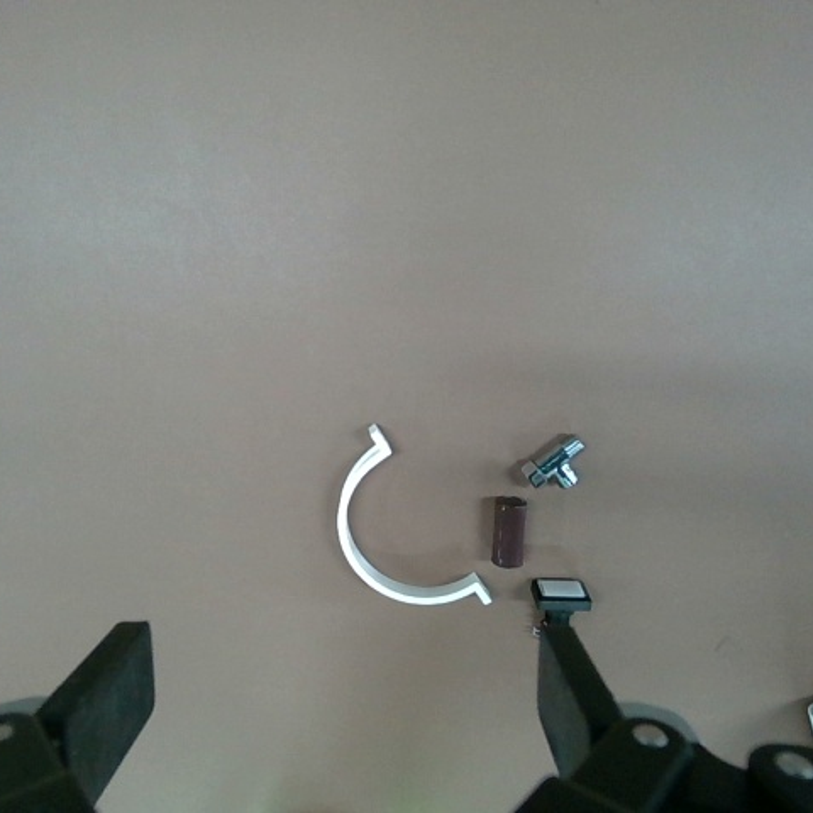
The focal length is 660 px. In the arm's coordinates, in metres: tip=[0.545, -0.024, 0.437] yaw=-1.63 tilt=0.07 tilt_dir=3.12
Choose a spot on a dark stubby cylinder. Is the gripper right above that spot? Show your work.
Dark stubby cylinder: at (510, 508)
Going straight down, the gripper lands at: (373, 407)
Offset right in the image: about 0.123 m
Offset up in the image: about -0.093 m
Image right, in the arm's axes = (cos(yaw), sin(yaw)) = (cos(-1.63), sin(-1.63)) = (-0.059, -0.998)
Image up, in the arm's axes = (-sin(yaw), cos(yaw)) = (0.998, -0.059)
Move = offset right * image right + offset up * image up = 0.123 * (-0.059, -0.998) + (-0.093) * (0.998, -0.059) = (-0.100, -0.117) m
Target = tip + move = (0.545, -0.024) + (-0.100, -0.117) = (0.445, -0.141) m
Length of the move = sqrt((-0.100)^2 + (-0.117)^2) = 0.154 m
Lined up (within 0.02 m)? 0.154 >= 0.02, so no
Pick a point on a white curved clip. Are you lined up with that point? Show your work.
White curved clip: at (378, 453)
Going straight down, the gripper lands at: (373, 407)
Offset right in the image: about 0.003 m
Offset up in the image: about -0.040 m
Image right, in the arm's axes = (cos(yaw), sin(yaw)) = (cos(-1.63), sin(-1.63)) = (-0.059, -0.998)
Image up, in the arm's axes = (-sin(yaw), cos(yaw)) = (0.998, -0.059)
Move = offset right * image right + offset up * image up = 0.003 * (-0.059, -0.998) + (-0.040) * (0.998, -0.059) = (-0.040, -0.001) m
Target = tip + move = (0.545, -0.024) + (-0.040, -0.001) = (0.505, -0.025) m
Length of the move = sqrt((-0.040)^2 + (-0.001)^2) = 0.040 m
Lined up (within 0.02 m)? 0.040 >= 0.02, so no
